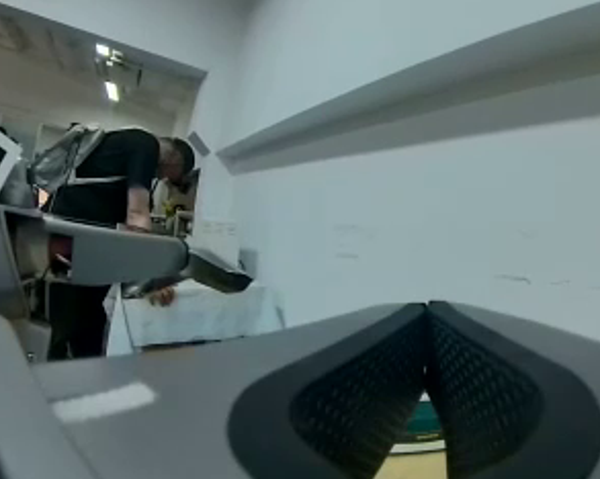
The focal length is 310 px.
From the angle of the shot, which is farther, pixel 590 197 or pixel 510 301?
pixel 510 301

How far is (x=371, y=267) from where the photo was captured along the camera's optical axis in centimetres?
97.6

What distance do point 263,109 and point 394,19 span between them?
0.954 m

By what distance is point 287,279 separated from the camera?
4.930 feet

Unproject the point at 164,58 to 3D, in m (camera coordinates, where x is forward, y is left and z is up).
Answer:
(2.297, 1.177, 1.327)

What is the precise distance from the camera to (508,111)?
1.772 ft

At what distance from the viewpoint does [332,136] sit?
3.970 ft

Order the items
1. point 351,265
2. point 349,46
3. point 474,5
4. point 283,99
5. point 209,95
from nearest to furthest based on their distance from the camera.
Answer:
point 474,5, point 349,46, point 351,265, point 283,99, point 209,95

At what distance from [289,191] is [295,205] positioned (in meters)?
0.105

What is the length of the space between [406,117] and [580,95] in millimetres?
519

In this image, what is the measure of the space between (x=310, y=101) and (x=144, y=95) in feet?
21.634

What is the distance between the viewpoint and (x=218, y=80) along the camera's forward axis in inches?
95.84

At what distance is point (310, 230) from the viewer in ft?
4.362

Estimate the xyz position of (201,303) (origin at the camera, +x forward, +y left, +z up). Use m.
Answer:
(1.341, 0.393, -0.259)

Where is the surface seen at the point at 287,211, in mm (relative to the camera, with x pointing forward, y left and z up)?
(1530, 60, 128)

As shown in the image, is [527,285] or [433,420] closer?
[433,420]

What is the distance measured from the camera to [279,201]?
1.626m

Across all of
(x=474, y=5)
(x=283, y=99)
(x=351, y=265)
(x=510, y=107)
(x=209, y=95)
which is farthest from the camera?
(x=209, y=95)

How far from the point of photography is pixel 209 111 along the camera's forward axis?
2453 mm

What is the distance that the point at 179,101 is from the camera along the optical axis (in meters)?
6.430

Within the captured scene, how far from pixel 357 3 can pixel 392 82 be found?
0.415m

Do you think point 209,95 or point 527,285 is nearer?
point 527,285

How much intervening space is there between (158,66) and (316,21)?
1.971m
